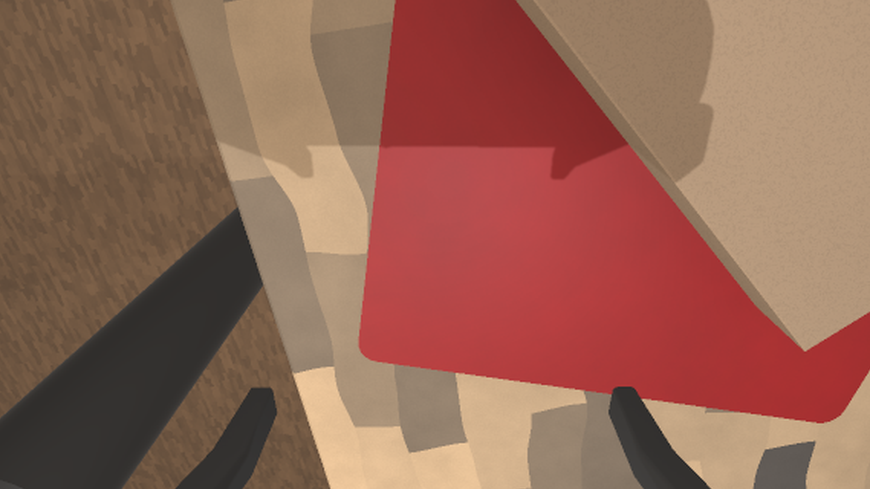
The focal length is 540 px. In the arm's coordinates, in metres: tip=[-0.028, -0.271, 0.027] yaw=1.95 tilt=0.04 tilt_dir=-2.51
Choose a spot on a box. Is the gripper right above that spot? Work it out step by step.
Box: at (806, 95)
Where the gripper would land: (445, 228)
Offset right in the picture ≈ 0.121 m
Offset up in the picture ≈ 0.063 m
Picture right, in the arm's axes = (cos(yaw), sin(yaw)) = (cos(1.95), sin(1.95)) = (-0.370, 0.929)
Picture up, in the arm's axes = (-sin(yaw), cos(yaw)) = (-0.929, -0.370)
Move = offset right × picture right + offset up × picture up = 0.121 × (-0.370, 0.929) + 0.063 × (-0.929, -0.370) = (-0.103, 0.089) m
Target = tip + move = (-0.028, -0.271) + (-0.103, 0.089) = (-0.131, -0.182) m
Distance to move = √((-0.103)² + 0.089²) = 0.136 m
Lined up (within 0.02 m)? 0.136 ≥ 0.02, so no
